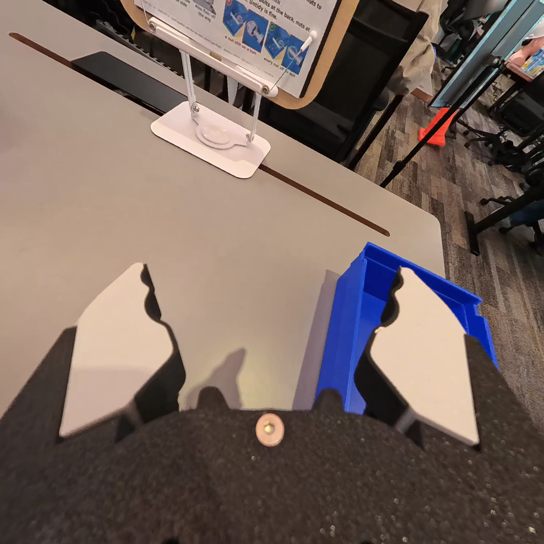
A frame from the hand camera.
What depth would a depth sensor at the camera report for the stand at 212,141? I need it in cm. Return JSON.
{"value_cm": 48.8}
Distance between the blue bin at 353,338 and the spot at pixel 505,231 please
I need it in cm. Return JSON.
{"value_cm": 299.1}
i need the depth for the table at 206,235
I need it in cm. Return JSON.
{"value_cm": 38.7}
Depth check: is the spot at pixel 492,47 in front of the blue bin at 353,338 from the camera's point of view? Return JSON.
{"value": false}
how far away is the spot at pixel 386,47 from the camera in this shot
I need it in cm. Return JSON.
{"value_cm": 77.6}
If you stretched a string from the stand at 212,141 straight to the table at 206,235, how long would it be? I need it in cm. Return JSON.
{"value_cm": 24.0}
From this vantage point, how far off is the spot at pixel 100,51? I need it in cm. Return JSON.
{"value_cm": 52.9}
